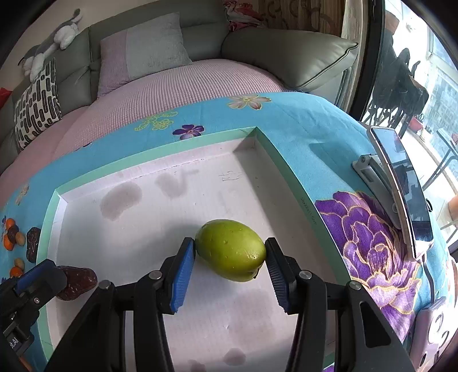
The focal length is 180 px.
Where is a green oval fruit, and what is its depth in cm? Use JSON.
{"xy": [230, 250], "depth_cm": 9.9}
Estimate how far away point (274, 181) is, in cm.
17.1
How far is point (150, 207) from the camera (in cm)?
16.6
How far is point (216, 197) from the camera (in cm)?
16.9
